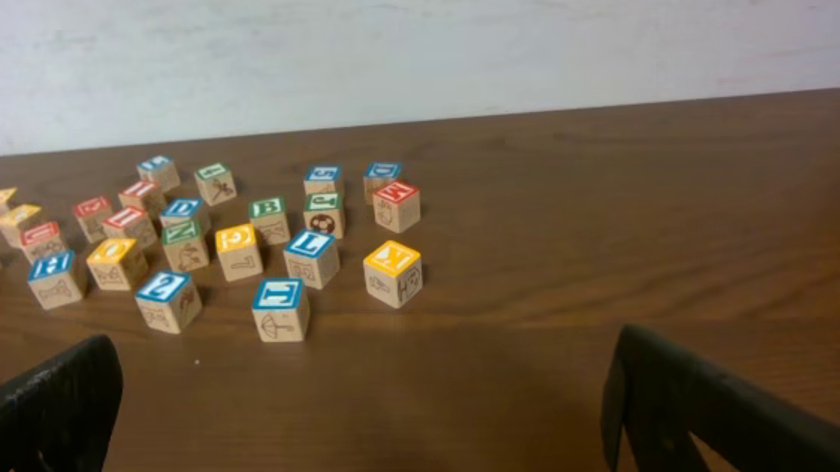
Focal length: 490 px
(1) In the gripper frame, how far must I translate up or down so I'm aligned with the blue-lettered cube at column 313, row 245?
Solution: down by 10.9 cm
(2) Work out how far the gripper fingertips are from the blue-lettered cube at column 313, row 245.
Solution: about 26.8 cm
